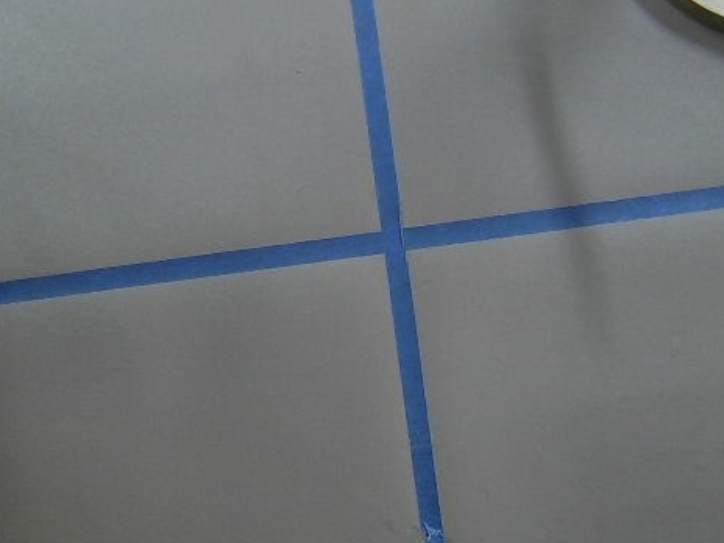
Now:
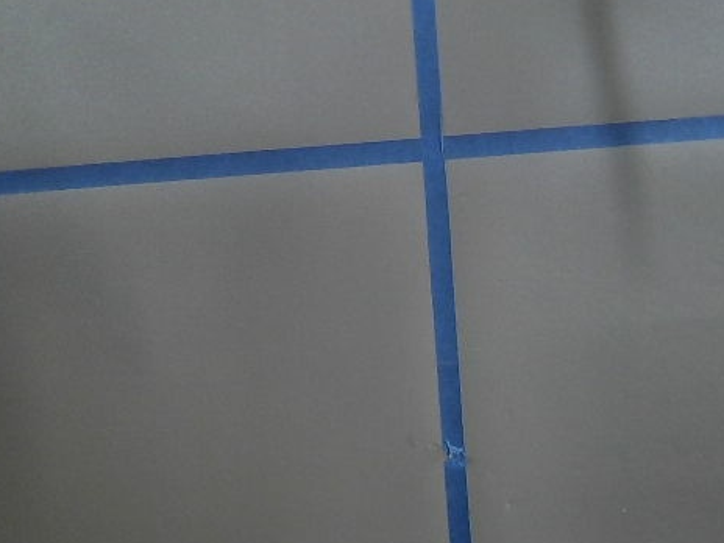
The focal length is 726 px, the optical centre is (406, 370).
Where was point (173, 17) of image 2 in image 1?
[137, 130]
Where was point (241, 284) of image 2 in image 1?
[214, 381]
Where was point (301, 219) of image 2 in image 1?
[270, 315]
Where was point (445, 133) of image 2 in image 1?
[404, 225]
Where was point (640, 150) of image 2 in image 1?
[594, 231]
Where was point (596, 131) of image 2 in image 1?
[551, 215]
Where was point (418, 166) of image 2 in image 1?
[381, 258]
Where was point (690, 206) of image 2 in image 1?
[647, 281]
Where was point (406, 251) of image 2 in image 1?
[374, 340]
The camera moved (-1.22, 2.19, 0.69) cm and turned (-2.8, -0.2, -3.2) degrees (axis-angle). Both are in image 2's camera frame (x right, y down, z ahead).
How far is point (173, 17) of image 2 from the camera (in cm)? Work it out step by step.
In image 1: (137, 130)
Lens distortion: small
With the camera's turn undone = (137, 130) rotated by (2.8, 0.2, 3.2) degrees = (150, 75)
Parallax in y = 75 - 17 = 58 px
Pixels from centre = 75 - 370 = -295 px
Depth = (focal length * move down - pixels from centre * move ahead) / parallax = (726 * 2.19 - (-295) * 0.69) / 58 = (1589.94 - (-203.55)) / 58 = 1793.49 / 58 = 30.9 cm
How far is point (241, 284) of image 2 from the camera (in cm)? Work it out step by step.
In image 1: (214, 381)
Lens distortion: small
With the camera's turn undone = (214, 381) rotated by (2.8, 0.2, 3.2) degrees = (217, 335)
Parallax in y = 335 - 284 = 51 px
Pixels from centre = 335 - 370 = -35 px
Depth = (focal length * move down - pixels from centre * move ahead) / parallax = (726 * 2.19 - (-35) * 0.69) / 51 = (1589.94 - (-24.15)) / 51 = 1614.09 / 51 = 31.6 cm
